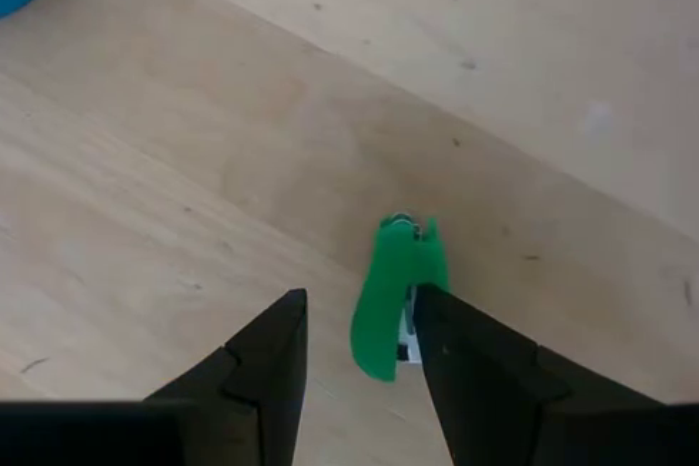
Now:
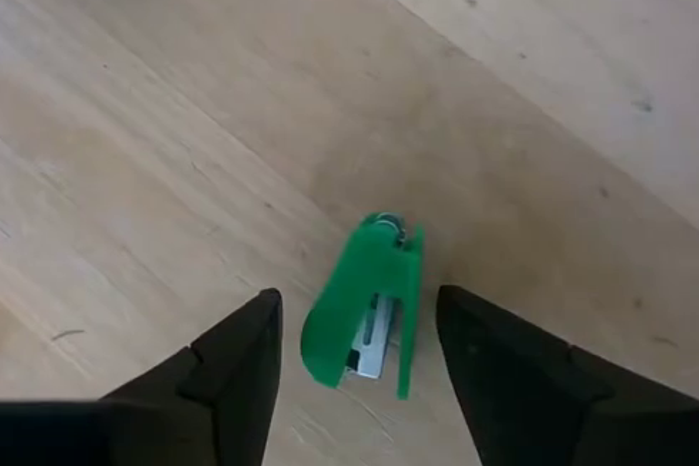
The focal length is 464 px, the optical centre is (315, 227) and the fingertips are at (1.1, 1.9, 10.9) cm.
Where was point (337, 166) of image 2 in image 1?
[238, 164]
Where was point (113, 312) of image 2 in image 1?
[71, 334]
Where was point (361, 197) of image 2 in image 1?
[264, 187]
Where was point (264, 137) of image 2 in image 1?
[173, 151]
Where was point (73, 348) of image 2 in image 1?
[42, 376]
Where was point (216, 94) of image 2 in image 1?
[126, 122]
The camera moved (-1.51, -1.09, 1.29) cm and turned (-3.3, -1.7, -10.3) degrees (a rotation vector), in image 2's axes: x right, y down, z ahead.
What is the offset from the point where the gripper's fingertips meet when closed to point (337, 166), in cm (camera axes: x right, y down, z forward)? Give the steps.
In image 1: (238, 164)
Lens distortion: small
Corrected for the turn = (238, 164) rotated by (3.3, 1.7, 10.3) degrees = (266, 125)
Parallax in x = 266 - 337 = -71 px
Pixels from centre = 266 - 315 = -49 px
Depth = (focal length × move right - pixels from centre × move ahead) / parallax = (464 × (-1.51) - (-49) × 1.29) / (-71) = (-700.64 - (-63.21)) / (-71) = -637.43 / (-71) = 9.0 cm
Right of the camera = (x - centre x) × depth / focal length = (337 - 315) × 9.0 / 464 = 0.4 cm
Down from the camera = (y - centre y) × depth / focal length = (166 - 227) × 9.0 / 464 = -1.2 cm
Offset = (right, down, depth) - fingertips = (0.4, -1.2, 9.0) - (1.1, 1.9, 10.9) = (-0.7, -3.1, -1.9) cm
Would closing now pinch that exact spot? no
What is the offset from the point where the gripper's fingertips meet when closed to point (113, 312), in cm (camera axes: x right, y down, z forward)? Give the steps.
In image 1: (71, 334)
Lens distortion: small
Corrected for the turn = (71, 334) rotated by (3.3, 1.7, 10.3) degrees = (78, 262)
Parallax in y = 262 - 312 = -50 px
Pixels from centre = 262 - 227 = 35 px
Depth = (focal length × move down - pixels from centre × move ahead) / parallax = (464 × (-1.09) - 35 × 1.29) / (-50) = (-505.76 - 45.15) / (-50) = -550.91 / (-50) = 11.0 cm
Right of the camera = (x - centre x) × depth / focal length = (113 - 315) × 11.0 / 464 = -4.8 cm
Down from the camera = (y - centre y) × depth / focal length = (312 - 227) × 11.0 / 464 = 2.0 cm
Offset = (right, down, depth) - fingertips = (-4.8, 2.0, 11.0) - (1.1, 1.9, 10.9) = (-5.9, 0.1, 0.1) cm
Would closing now pinch that exact spot? no
